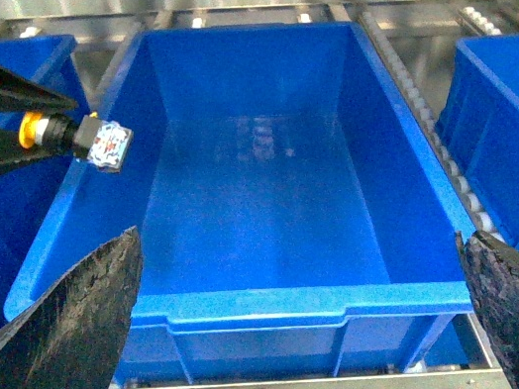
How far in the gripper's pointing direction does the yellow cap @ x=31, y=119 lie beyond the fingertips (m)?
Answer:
0.160 m ahead.
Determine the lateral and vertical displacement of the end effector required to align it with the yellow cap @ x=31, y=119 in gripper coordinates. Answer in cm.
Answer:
Shift 16.3 cm to the left and 3.8 cm down.
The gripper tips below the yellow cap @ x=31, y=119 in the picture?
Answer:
Yes.
